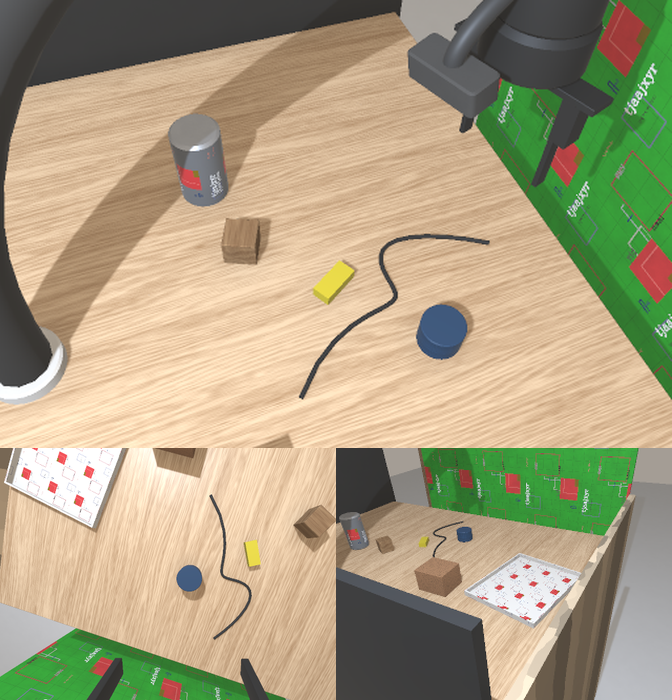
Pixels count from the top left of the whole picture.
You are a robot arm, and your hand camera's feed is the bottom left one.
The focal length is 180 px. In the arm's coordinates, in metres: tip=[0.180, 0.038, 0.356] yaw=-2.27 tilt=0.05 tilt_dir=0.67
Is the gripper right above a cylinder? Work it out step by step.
Cylinder: at (189, 578)
Spot straight below the gripper: (195, 583)
Gap right in the image ≈ -0.012 m
Gap up in the image ≈ 0.011 m
Image right, in the arm's axes = (cos(yaw), sin(yaw)) = (cos(-2.27), sin(-2.27)) = (-0.644, -0.765)
Image up, in the arm's axes = (-sin(yaw), cos(yaw)) = (0.765, -0.644)
Move = gap right × image right + gap up × image up = -0.012 × (-0.644, -0.765) + 0.011 × (0.765, -0.644) = (0.016, 0.002) m
Goal = tip + move = (0.180, 0.038) + (0.016, 0.002) = (0.196, 0.040) m
Length of the move = √(0.016² + 0.002²) = 0.016 m
Lined up (within 0.02 m)? 0.016 < 0.02, so yes
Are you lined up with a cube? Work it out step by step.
Cube: at (315, 522)
Spot straight below the gripper: (195, 583)
Gap right in the image ≈ 0.234 m
Gap up in the image ≈ 0.122 m
Image right, in the arm's axes = (cos(yaw), sin(yaw)) = (cos(-2.27), sin(-2.27)) = (-0.644, -0.765)
Image up, in the arm's axes = (-sin(yaw), cos(yaw)) = (0.765, -0.644)
Move = gap right × image right + gap up × image up = 0.234 × (-0.644, -0.765) + 0.122 × (0.765, -0.644) = (-0.057, -0.258) m
Goal = tip + move = (0.180, 0.038) + (-0.057, -0.258) = (0.123, -0.220) m
Length of the move = √((-0.057)² + (-0.258)²) = 0.264 m
Lined up (within 0.02 m)? 0.264 ≥ 0.02, so no
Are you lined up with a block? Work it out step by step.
Block: at (252, 553)
Spot straight below the gripper: (195, 583)
Gap right in the image ≈ 0.125 m
Gap up in the image ≈ 0.063 m
Image right, in the arm's axes = (cos(yaw), sin(yaw)) = (cos(-2.27), sin(-2.27)) = (-0.644, -0.765)
Image up, in the arm's axes = (-sin(yaw), cos(yaw)) = (0.765, -0.644)
Move = gap right × image right + gap up × image up = 0.125 × (-0.644, -0.765) + 0.063 × (0.765, -0.644) = (-0.032, -0.136) m
Goal = tip + move = (0.180, 0.038) + (-0.032, -0.136) = (0.148, -0.098) m
Length of the move = √((-0.032)² + (-0.136)²) = 0.140 m
Lined up (within 0.02 m)? 0.140 ≥ 0.02, so no
